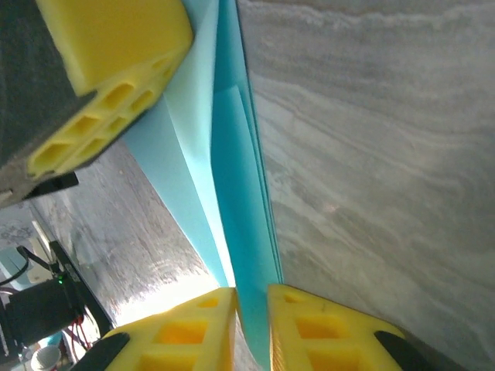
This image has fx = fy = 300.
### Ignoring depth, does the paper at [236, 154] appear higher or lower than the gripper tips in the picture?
higher

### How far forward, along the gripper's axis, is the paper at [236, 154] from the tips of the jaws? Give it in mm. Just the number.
17

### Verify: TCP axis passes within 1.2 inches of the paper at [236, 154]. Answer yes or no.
no

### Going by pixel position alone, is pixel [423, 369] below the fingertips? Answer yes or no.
yes

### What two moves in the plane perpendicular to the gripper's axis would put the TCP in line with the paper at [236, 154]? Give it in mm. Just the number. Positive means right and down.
(-5, -41)

